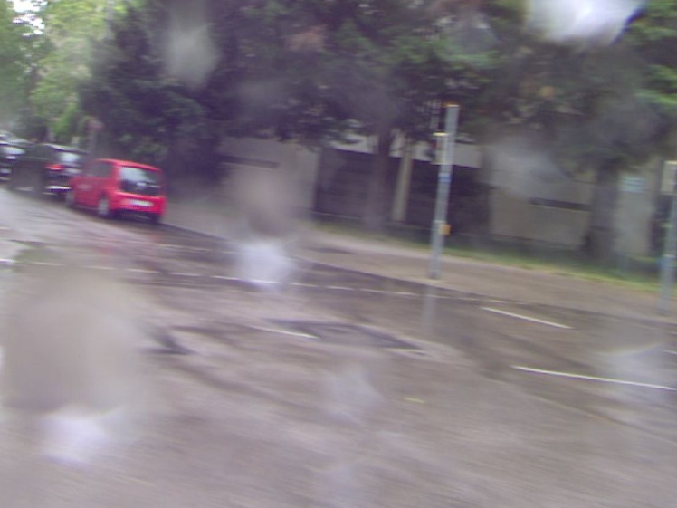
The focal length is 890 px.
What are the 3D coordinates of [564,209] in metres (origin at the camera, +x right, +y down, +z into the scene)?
(8.99, -1.84, 38.32)

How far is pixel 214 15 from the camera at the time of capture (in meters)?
30.9

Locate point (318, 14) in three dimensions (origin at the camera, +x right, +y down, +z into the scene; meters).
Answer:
(-0.57, -6.20, 23.82)

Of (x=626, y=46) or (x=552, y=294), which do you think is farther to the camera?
(x=626, y=46)

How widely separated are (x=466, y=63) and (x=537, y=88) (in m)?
2.35

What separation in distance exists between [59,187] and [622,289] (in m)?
15.2

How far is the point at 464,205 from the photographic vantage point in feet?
130

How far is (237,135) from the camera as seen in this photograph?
3053cm

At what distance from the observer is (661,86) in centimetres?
2205

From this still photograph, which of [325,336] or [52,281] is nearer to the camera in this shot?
[325,336]

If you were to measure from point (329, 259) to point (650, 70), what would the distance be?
9.99 metres

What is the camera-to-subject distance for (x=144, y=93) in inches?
1134

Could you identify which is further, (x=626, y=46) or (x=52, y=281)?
(x=626, y=46)

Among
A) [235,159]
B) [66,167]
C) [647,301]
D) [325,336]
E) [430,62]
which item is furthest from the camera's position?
[235,159]

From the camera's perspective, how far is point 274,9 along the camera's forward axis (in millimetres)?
24020

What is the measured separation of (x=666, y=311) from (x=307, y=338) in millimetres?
11477

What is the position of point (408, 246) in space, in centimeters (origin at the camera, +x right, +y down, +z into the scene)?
(181, -21, 2476)

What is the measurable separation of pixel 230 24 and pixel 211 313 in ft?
71.0

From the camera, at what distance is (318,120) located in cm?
3316

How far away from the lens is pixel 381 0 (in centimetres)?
2239

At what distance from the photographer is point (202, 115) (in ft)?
95.4

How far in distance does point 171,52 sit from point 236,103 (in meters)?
2.95

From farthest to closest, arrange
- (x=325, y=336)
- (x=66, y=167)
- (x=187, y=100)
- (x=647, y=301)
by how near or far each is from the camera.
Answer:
1. (x=187, y=100)
2. (x=66, y=167)
3. (x=647, y=301)
4. (x=325, y=336)
